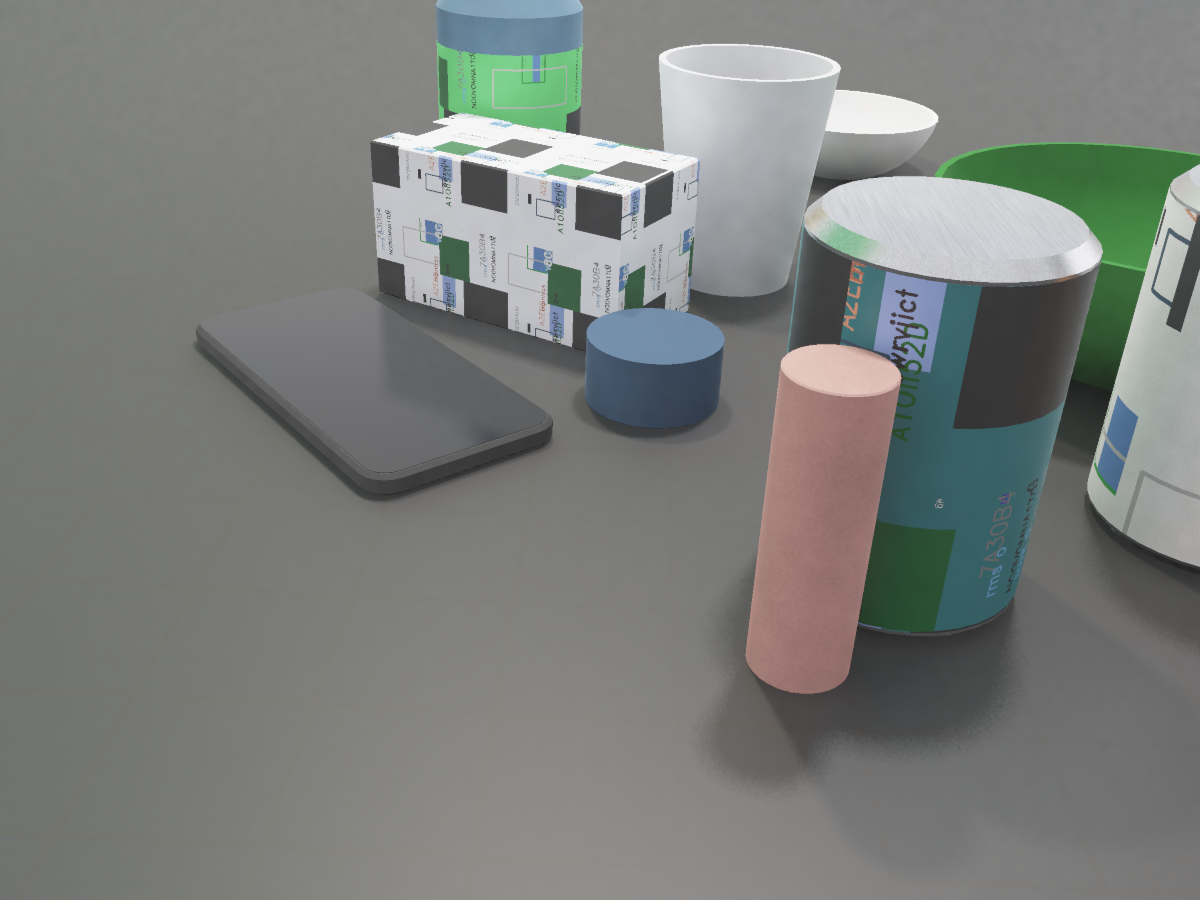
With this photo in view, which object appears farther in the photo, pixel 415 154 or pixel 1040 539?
pixel 415 154

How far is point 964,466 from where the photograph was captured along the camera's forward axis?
0.293 metres

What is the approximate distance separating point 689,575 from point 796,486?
0.079 m

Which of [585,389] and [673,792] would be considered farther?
[585,389]

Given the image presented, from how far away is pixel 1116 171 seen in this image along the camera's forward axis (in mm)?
541

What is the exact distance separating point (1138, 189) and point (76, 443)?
46.4cm

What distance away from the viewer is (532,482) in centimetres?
39.0

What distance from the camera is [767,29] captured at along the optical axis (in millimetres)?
1149

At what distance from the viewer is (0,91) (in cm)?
82.7

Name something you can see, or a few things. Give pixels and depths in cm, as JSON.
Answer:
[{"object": "can", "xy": [966, 370], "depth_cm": 28.0}, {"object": "phone", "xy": [373, 389], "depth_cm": 42.7}]

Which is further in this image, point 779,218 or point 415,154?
point 779,218

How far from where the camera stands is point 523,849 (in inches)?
10.06

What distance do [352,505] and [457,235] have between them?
160mm

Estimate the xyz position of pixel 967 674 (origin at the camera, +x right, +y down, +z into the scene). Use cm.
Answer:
(9.7, 6.0, 31.2)

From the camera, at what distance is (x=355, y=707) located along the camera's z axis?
293 millimetres

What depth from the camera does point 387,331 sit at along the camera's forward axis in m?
0.472

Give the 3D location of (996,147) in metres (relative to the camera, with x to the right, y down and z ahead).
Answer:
(0.178, -0.136, 0.528)

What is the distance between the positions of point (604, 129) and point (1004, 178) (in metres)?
0.329
